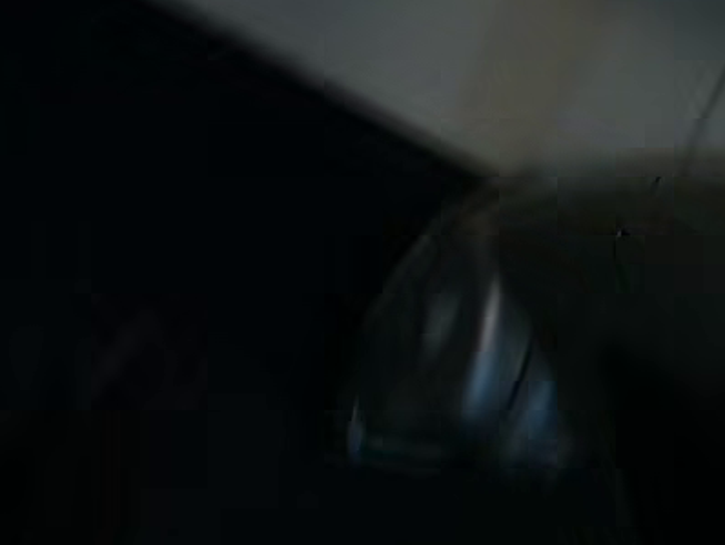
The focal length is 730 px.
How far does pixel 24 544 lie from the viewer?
6.8cm

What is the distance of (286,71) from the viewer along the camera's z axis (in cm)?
57.3

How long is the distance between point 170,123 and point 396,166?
17.8 cm

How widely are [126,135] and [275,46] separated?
0.143m

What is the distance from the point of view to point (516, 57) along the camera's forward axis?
2.072 ft

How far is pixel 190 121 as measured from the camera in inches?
21.62

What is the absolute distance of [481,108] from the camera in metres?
0.620

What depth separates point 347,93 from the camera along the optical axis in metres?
0.594

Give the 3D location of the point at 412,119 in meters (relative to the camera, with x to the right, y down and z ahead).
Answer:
(0.041, -0.126, 0.605)

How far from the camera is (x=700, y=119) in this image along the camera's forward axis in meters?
0.659

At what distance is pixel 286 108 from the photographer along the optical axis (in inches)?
22.46

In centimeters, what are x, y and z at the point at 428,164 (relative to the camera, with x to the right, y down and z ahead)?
(5.2, -8.6, 58.5)

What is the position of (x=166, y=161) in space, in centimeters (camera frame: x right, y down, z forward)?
(-14.7, -8.4, 54.2)

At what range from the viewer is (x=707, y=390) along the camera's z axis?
85 mm
